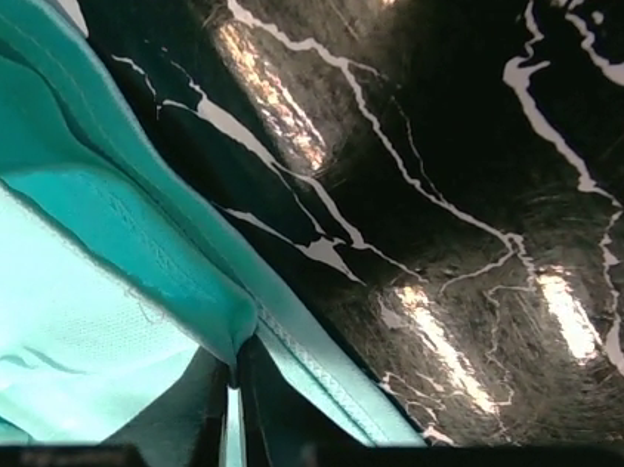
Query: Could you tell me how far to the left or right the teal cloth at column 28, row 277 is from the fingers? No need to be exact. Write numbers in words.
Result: Left by sixty-one millimetres
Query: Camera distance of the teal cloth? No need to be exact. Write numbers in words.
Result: One hundred seventy-three millimetres
